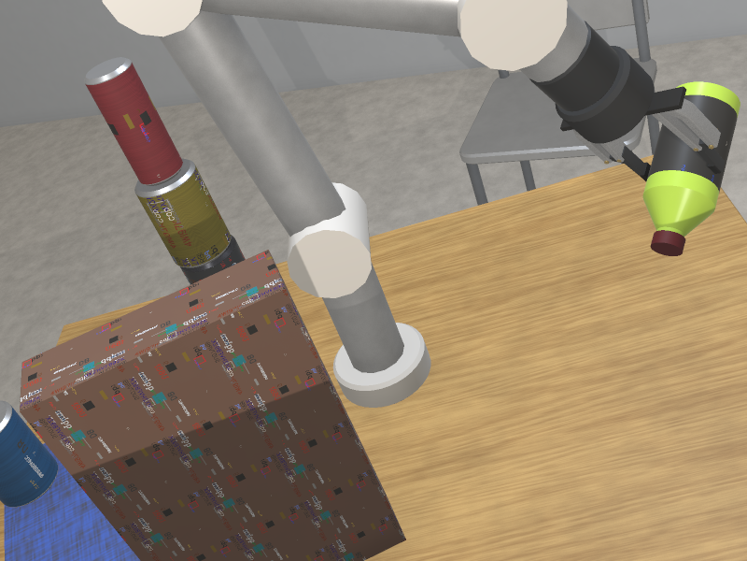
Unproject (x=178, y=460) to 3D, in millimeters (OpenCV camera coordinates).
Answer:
(-152, 140, 666)

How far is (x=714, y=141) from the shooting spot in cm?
76.2

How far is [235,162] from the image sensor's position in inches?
140.47

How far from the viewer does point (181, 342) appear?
612 mm

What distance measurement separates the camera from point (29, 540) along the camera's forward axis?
0.952m

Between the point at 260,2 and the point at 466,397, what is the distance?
0.460m

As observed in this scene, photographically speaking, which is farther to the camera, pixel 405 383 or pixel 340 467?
pixel 405 383

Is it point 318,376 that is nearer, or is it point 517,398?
point 318,376

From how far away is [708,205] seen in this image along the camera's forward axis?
31.80 inches

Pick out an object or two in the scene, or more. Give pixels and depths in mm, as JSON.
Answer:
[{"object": "box", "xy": [212, 428], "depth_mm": 661}]

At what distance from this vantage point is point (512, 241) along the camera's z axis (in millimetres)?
1101

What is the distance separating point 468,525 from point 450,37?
9.784 ft

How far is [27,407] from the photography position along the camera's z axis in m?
0.601

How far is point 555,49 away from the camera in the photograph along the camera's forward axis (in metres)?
0.687

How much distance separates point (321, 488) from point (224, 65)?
36.7 centimetres

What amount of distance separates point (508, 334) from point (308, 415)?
0.356m

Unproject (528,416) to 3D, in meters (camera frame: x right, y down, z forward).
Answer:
(0.158, 0.138, 0.868)

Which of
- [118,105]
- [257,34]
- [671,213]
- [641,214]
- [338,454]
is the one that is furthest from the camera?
[257,34]
